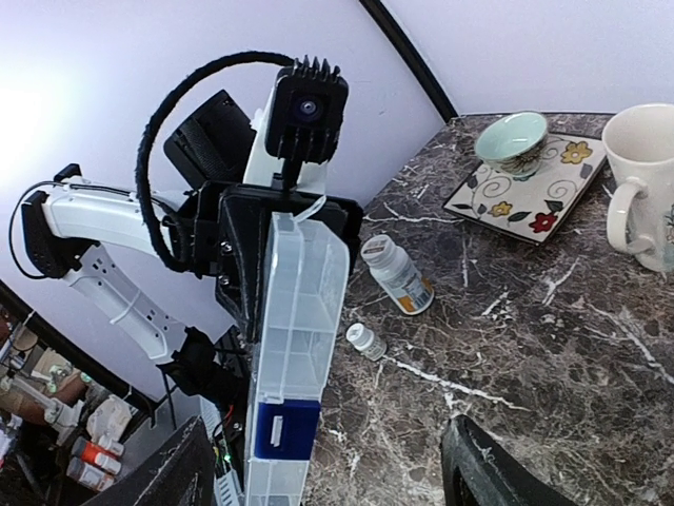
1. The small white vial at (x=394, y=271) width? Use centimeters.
4.6
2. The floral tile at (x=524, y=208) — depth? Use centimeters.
43.0
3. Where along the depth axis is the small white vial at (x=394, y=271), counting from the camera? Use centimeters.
41.1
